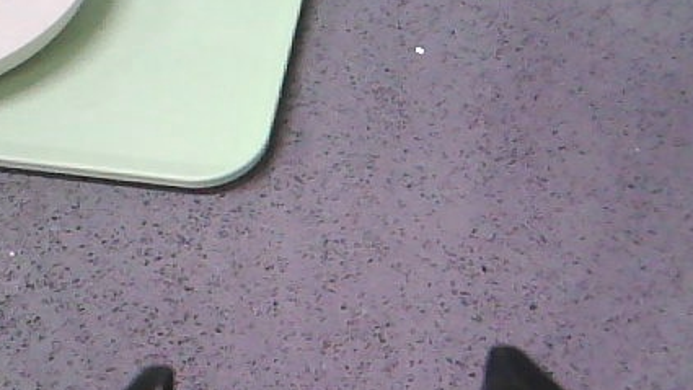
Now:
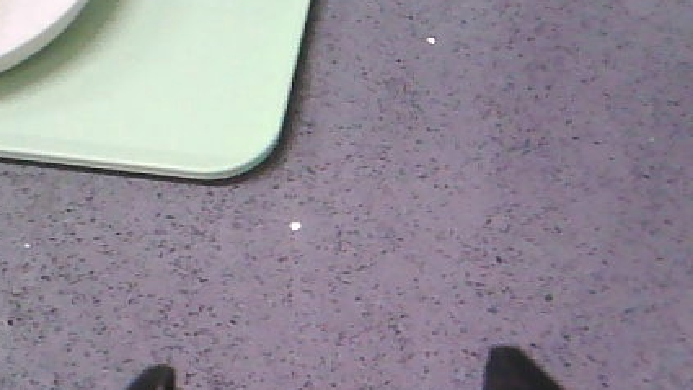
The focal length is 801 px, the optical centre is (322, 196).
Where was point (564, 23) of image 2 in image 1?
[551, 34]
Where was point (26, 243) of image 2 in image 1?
[11, 252]
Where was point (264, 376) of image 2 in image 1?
[249, 385]
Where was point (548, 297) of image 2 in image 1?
[533, 306]
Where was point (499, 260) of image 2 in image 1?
[485, 269]
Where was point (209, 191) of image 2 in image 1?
[196, 200]
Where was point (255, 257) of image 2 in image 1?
[241, 265]
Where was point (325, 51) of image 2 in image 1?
[313, 60]
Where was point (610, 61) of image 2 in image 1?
[596, 72]
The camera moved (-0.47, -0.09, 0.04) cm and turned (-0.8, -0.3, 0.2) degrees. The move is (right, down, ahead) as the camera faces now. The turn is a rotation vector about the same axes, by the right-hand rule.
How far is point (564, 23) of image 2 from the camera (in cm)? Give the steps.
In image 1: (551, 34)
Lens distortion: small
With the camera's turn undone = (551, 34) rotated by (0.8, 0.3, -0.2) degrees = (556, 21)
Disparity in x = 556 - 564 = -8 px, too small to triangulate
Depth ≈ 45.2 cm
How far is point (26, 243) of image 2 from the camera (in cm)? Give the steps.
In image 1: (11, 252)
Lens distortion: small
With the camera's turn undone = (11, 252) rotated by (0.8, 0.3, -0.2) degrees = (16, 242)
Disparity in x = 16 - 26 = -10 px
Pixels from centre = 16 - 322 = -306 px
Depth = (focal length × move right - pixels from centre × move ahead) / disparity = (801 × (-0.47) - (-306) × 0.04) / (-10) = (-376.47 - (-12.24)) / (-10) = -364.23 / (-10) = 36.4 cm
